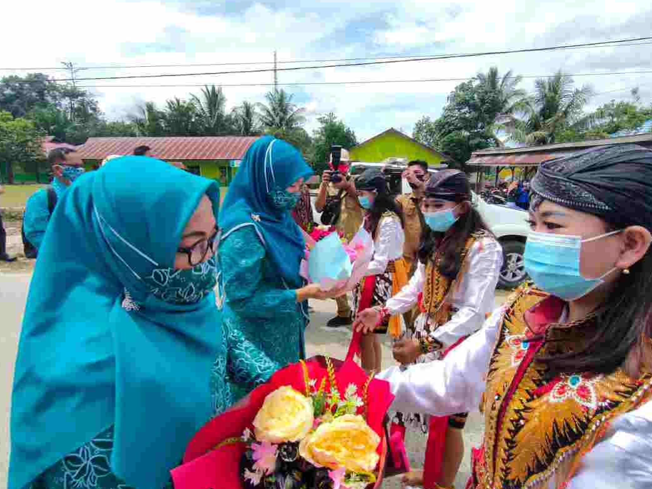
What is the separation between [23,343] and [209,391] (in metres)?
0.53

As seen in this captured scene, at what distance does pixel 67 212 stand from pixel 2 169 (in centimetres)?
4263

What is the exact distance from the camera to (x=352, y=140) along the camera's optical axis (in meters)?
35.3

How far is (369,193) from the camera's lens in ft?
12.6

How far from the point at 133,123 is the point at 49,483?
42141mm

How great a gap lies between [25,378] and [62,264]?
32 cm

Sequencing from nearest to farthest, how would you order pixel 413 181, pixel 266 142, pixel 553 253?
pixel 553 253 < pixel 266 142 < pixel 413 181

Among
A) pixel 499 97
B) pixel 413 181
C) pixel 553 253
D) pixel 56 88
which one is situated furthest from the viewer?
pixel 56 88

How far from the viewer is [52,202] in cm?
401

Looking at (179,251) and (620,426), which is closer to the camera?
(620,426)

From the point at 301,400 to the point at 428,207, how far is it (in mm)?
1722

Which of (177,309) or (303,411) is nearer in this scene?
(303,411)

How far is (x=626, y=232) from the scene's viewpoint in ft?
3.18

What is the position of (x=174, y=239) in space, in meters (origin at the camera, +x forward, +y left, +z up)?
(1.08, 0.44, 0.02)

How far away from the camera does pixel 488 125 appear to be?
2573cm

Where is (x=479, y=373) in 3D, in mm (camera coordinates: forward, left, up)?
(1404, -555, -463)

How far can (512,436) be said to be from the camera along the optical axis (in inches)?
42.4

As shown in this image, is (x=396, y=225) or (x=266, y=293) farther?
(x=396, y=225)

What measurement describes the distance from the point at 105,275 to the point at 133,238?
0.19 m

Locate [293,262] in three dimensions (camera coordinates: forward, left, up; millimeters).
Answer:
(2182, 190, -102)

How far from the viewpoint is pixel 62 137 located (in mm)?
42878

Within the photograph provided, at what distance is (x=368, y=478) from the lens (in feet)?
2.97

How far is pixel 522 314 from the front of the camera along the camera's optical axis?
4.10ft
